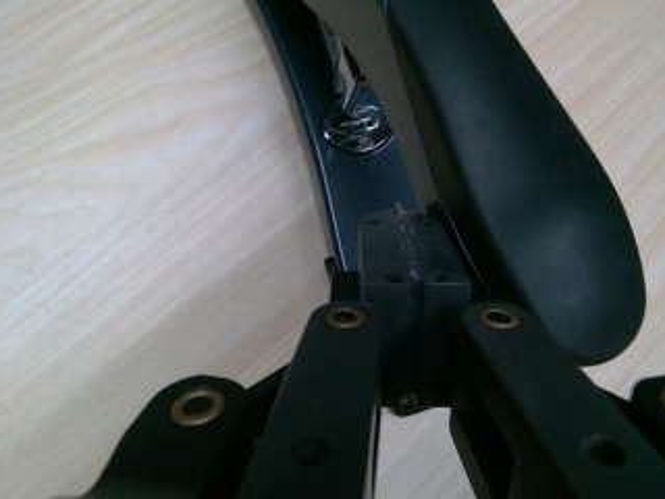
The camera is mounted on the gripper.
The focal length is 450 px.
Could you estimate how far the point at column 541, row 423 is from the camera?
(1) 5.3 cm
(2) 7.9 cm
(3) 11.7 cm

(1)

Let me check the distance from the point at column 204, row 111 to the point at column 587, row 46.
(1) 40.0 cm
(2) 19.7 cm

(2)

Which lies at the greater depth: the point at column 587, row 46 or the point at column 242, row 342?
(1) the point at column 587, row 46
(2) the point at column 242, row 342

(1)

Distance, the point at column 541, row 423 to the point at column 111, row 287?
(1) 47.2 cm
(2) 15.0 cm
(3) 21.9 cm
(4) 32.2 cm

(2)

